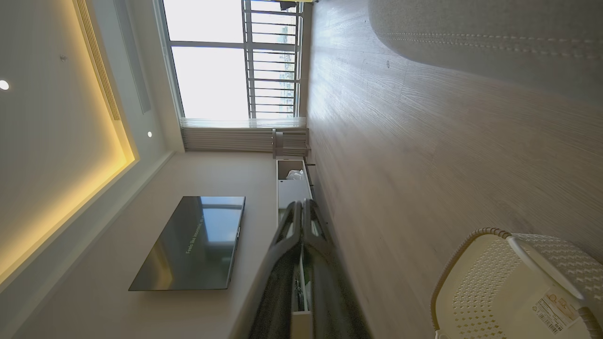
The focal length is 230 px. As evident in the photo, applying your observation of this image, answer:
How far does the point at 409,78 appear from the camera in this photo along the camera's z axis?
0.856 m

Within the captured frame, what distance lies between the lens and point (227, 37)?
10.526 feet

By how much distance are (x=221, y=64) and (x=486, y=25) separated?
12.260 ft

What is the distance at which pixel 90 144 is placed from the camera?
244.3 cm

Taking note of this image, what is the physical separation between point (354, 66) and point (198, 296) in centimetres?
194.9

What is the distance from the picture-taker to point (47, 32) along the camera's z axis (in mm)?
1888

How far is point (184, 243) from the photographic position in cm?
206.4

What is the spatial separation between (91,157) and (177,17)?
2076 mm

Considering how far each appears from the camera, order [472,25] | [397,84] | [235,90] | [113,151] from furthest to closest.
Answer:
[235,90]
[113,151]
[397,84]
[472,25]

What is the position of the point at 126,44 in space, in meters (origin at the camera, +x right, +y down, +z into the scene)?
(-2.054, -1.461, 2.681)

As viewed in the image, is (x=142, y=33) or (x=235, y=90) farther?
(x=235, y=90)

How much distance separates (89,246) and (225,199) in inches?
50.90

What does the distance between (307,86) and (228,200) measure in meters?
2.010

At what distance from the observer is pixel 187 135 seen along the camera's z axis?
3560mm

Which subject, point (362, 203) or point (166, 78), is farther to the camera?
point (166, 78)

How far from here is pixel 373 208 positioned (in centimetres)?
121.2

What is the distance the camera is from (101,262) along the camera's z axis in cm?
196.4

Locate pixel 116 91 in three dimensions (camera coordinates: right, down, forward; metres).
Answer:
(-2.075, -0.867, 2.569)

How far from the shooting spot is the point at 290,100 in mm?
3704

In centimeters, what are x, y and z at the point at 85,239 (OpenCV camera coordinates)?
(-210.1, 69.6, 221.5)

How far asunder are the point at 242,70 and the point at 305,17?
1.141 m

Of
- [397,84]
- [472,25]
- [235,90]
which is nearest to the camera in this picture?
[472,25]

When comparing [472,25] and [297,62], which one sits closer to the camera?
[472,25]
